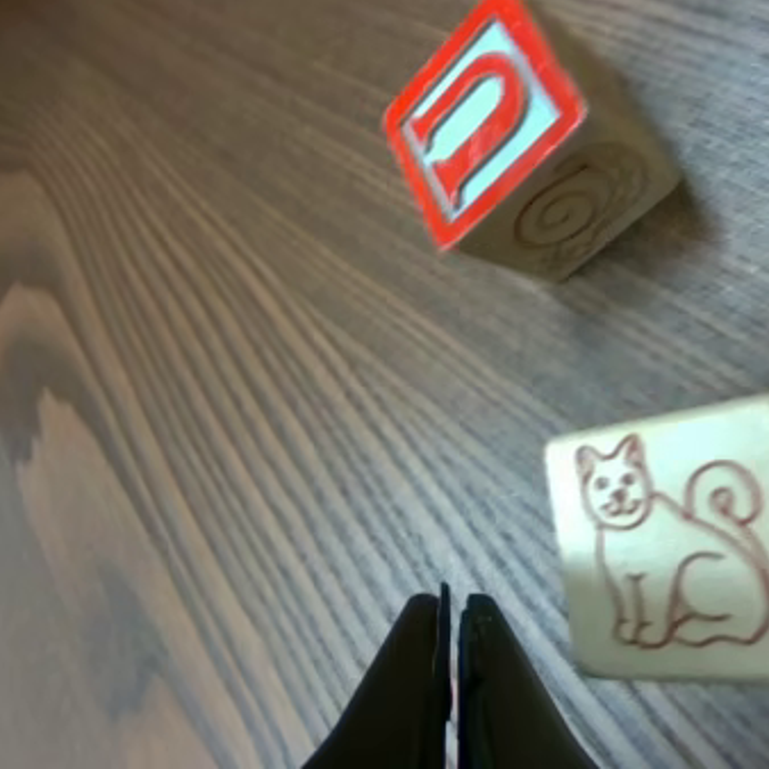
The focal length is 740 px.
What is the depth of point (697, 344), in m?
0.12
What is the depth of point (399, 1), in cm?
16.8
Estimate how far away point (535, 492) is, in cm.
13.2
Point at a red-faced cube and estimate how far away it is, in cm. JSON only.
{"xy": [528, 146], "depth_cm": 10.2}
